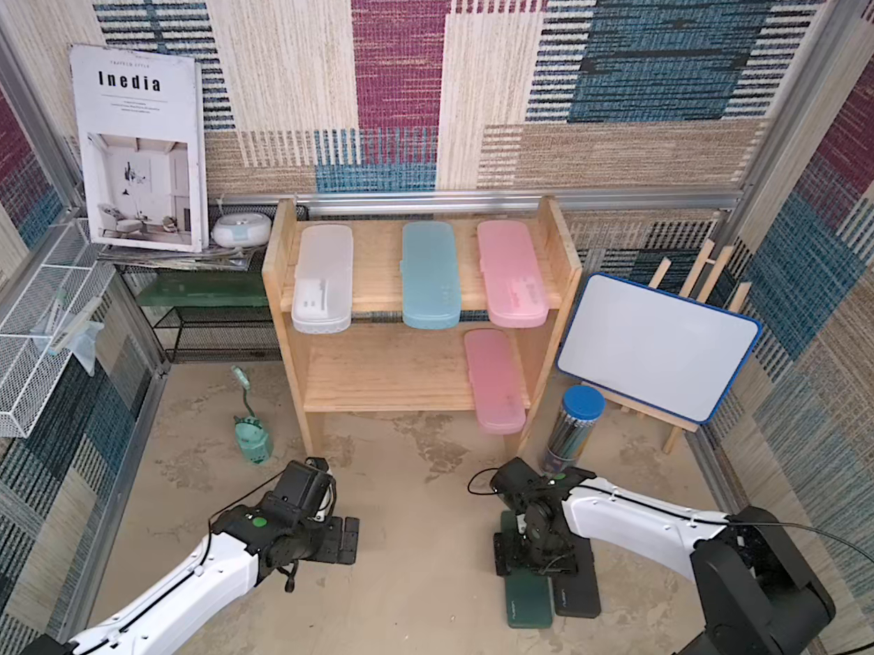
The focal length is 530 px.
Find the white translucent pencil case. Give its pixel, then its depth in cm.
(324, 277), 70.2 cm
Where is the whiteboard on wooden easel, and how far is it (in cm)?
(612, 330), 95.2 cm
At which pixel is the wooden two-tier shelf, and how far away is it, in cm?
(402, 317), 66.5 cm
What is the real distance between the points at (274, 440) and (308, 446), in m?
0.158
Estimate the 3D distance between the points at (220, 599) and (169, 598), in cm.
5.4
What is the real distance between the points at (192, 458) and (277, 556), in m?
0.540
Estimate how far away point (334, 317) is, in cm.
65.8
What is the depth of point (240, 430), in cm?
99.1
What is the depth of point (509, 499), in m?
0.764
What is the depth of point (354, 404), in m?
0.872
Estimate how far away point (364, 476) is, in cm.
102.9
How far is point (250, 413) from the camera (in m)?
1.011
